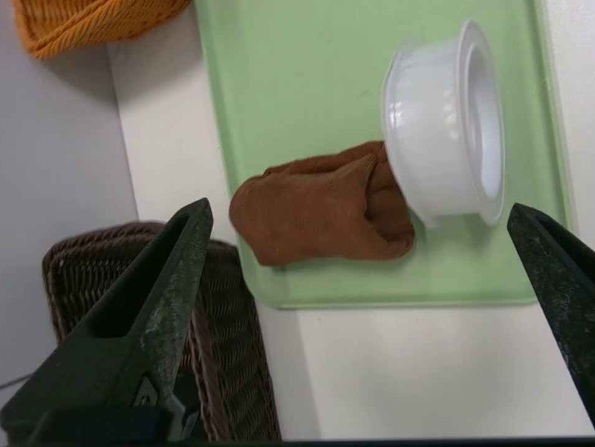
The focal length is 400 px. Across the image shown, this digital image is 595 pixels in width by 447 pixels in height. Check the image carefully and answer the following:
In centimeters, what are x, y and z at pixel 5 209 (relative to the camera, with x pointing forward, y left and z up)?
(38.1, 26.3, 1.3)

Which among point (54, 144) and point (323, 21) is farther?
point (54, 144)

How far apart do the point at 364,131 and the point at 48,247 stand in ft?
1.059

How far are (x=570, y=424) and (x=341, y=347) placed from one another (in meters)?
0.170

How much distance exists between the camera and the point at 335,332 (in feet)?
1.108

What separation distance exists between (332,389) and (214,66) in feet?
1.005

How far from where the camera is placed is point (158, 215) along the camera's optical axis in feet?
1.479

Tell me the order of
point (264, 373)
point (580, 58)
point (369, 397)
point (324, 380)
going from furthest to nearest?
point (264, 373)
point (324, 380)
point (369, 397)
point (580, 58)

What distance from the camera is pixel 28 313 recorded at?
385mm

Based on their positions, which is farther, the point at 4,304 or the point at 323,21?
the point at 4,304

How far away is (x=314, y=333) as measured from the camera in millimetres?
351

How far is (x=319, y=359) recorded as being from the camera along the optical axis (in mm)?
352

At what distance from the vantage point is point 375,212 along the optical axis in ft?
0.822

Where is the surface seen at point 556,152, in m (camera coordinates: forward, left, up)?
(0.220, -0.151, 0.041)

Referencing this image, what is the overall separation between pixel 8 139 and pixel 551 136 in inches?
17.69

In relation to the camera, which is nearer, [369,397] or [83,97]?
[369,397]

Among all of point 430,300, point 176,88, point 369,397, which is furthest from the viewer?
point 176,88

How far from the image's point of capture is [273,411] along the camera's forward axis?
0.384 m

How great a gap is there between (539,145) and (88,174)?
0.426 meters

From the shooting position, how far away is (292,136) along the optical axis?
330 millimetres

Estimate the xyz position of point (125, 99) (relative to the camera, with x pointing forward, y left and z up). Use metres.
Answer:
(0.464, 0.192, 0.139)

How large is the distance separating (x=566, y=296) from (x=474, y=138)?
0.110 metres

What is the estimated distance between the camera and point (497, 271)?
0.833 ft
